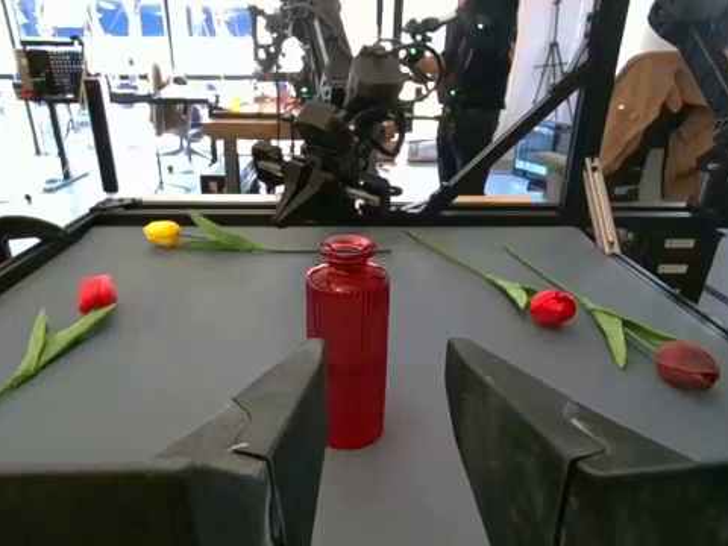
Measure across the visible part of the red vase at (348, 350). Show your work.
True span ≈ 13.8 cm
Edge pixels: (348, 235), (348, 448)
Span in pixels = 448 - 235 = 213 px
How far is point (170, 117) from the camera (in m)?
4.294
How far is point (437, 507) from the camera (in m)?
0.280
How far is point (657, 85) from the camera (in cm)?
184.0
